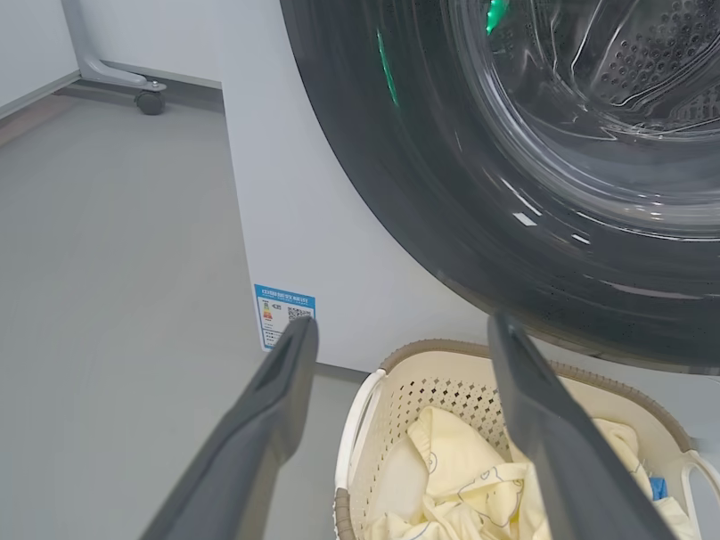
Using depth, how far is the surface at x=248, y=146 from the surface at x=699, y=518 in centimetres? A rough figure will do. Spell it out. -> fifty-six centimetres
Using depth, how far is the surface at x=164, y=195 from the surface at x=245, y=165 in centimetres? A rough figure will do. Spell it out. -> forty-eight centimetres
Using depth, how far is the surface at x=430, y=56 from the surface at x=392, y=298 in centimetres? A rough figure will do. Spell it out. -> twenty-two centimetres
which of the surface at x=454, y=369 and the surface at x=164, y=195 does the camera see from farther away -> the surface at x=164, y=195
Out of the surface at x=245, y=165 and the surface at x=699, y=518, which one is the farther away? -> the surface at x=699, y=518
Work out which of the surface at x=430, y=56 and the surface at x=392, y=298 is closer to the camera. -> the surface at x=430, y=56
